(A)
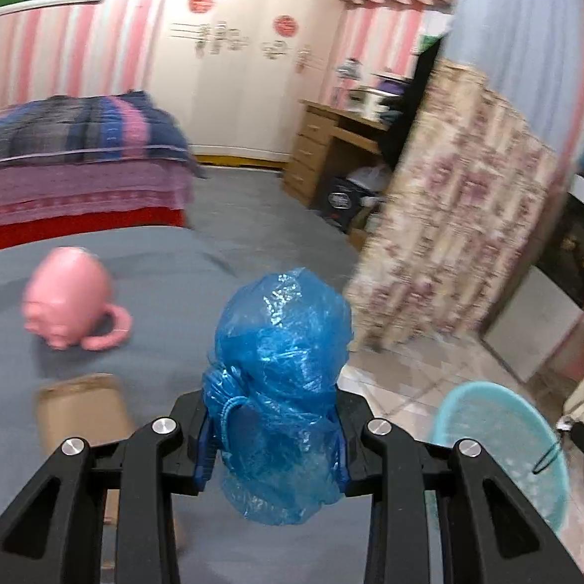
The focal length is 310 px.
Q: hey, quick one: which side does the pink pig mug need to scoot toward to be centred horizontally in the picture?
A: Right
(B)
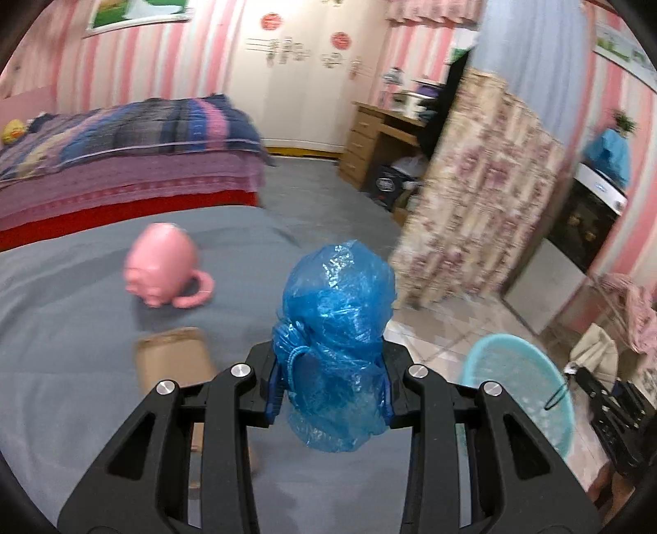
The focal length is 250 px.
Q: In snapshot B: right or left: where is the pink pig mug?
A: Left
